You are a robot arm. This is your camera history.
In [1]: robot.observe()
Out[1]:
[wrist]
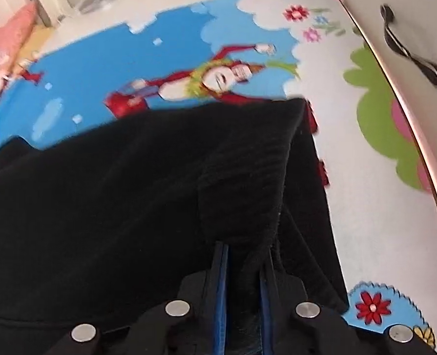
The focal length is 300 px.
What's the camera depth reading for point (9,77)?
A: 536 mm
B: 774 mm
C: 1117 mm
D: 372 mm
A
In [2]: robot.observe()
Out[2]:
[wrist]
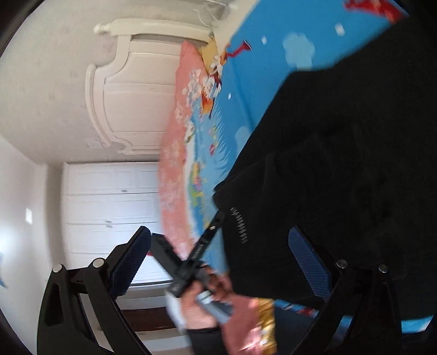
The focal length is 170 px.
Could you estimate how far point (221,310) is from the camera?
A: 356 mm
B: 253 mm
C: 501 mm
B
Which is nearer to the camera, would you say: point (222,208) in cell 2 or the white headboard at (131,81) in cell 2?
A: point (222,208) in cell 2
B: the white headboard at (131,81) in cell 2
A
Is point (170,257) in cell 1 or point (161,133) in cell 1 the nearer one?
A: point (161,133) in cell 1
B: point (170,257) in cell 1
B
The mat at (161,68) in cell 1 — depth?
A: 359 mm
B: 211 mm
A
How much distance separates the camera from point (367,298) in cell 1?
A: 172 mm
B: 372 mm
A
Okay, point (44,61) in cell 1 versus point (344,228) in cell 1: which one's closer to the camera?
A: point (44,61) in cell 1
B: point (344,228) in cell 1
B
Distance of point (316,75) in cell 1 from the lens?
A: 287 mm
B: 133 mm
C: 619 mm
A
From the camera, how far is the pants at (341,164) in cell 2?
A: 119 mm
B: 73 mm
A
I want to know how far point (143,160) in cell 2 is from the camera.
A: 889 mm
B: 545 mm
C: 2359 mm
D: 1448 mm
C
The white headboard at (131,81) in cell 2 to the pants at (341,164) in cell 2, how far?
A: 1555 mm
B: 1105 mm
B
